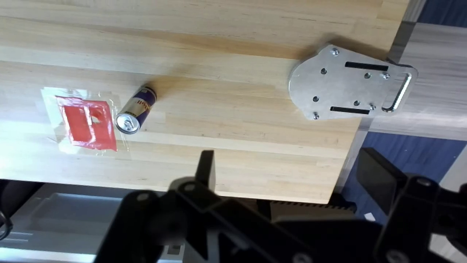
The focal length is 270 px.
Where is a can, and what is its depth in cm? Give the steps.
Pixel: (137, 109)
Edges: (126, 102), (146, 117)
Size in the image = √((146 - 126)² + (117 - 102)²) = 25 px
Actual size ≈ 4.9 cm
Distance from the camera = focal length · actual size / size in the image = 270 · 4.9 / 25 = 52.9 cm
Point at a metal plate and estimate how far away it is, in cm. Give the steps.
Pixel: (339, 86)
Edges: (290, 74), (403, 104)
Size in the image = √((403 - 290)² + (104 - 74)²) = 117 px
Actual size ≈ 28.7 cm
Distance from the camera = focal length · actual size / size in the image = 270 · 28.7 / 117 = 66.2 cm
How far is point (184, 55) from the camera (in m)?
0.595
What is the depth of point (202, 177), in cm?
12.8
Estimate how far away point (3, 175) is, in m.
0.793
